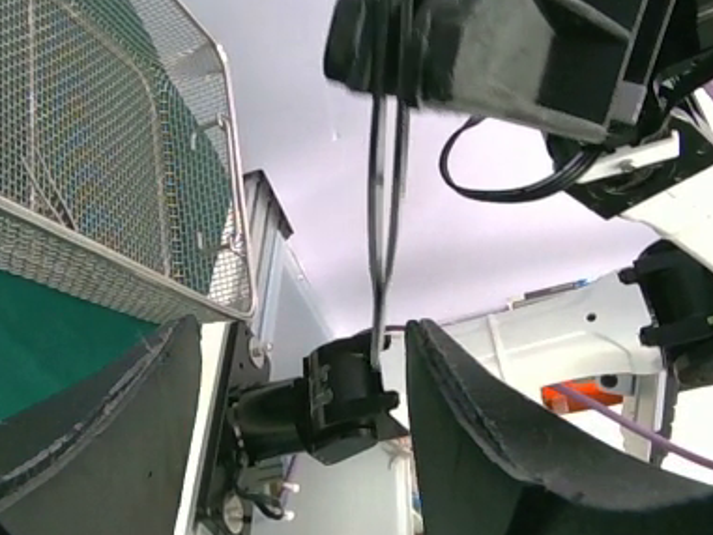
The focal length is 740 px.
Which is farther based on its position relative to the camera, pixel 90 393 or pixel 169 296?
pixel 169 296

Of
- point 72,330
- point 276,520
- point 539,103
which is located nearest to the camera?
point 539,103

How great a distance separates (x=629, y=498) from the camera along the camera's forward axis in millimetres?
62

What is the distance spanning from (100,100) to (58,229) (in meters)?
0.224

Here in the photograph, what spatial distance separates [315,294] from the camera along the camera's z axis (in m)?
0.937

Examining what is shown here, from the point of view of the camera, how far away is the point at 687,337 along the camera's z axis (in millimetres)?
478

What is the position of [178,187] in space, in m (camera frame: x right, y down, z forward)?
(-0.152, -0.068, 0.622)

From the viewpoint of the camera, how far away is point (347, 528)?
2.696 ft

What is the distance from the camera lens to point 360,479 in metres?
0.912

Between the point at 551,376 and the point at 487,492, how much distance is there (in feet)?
1.537

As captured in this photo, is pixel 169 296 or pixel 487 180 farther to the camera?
pixel 487 180

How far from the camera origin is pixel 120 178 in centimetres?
53.8

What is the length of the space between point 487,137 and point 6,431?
0.768 meters

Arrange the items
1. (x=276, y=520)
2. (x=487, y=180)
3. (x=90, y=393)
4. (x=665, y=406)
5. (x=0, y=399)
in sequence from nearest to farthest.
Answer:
(x=90, y=393), (x=0, y=399), (x=276, y=520), (x=665, y=406), (x=487, y=180)

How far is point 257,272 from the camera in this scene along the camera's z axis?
2.515 feet

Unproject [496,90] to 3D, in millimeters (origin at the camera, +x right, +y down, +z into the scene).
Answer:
(26, -32, 134)

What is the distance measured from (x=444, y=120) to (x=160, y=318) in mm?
414

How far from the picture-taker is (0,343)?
0.380m

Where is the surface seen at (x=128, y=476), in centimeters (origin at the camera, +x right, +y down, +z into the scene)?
(-3.0, 2.8, 9.7)

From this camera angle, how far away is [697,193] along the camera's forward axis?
0.339m

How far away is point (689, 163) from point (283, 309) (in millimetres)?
560

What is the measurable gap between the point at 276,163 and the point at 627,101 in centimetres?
66.9

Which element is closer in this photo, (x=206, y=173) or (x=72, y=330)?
(x=72, y=330)
